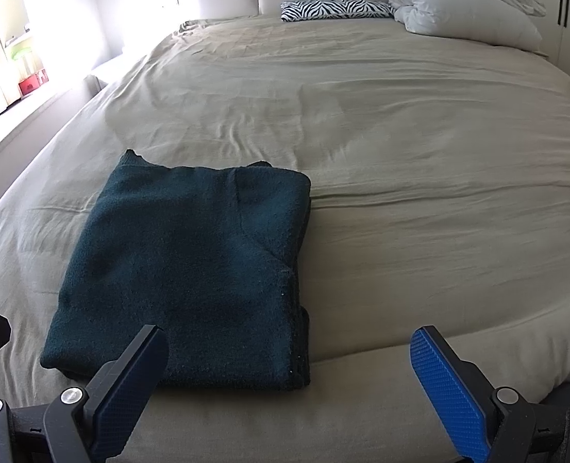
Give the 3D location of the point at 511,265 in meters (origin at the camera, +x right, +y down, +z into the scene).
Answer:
(0.266, 0.038, 0.306)

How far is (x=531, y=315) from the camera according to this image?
10.42 inches

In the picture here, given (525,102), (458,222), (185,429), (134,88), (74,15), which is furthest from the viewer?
(74,15)

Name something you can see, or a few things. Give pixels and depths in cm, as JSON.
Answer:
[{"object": "zebra-print pillow", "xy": [334, 9], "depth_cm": 139.5}]

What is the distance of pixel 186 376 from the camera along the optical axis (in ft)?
0.762

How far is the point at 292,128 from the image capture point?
547mm

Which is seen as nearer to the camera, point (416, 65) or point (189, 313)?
point (189, 313)

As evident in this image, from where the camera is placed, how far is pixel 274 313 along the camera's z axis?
261 millimetres

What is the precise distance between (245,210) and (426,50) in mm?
940

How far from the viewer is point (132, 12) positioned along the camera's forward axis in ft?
5.814

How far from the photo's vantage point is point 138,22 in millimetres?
1834

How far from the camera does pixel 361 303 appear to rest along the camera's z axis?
0.295 meters

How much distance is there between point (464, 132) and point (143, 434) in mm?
649

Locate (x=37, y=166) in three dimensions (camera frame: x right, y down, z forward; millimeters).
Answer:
(-568, -155, 564)

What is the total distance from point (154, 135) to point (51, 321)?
437mm

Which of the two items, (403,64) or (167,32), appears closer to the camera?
(403,64)

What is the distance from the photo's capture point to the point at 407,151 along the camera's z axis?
0.467 m

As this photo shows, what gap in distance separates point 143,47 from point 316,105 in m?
1.957
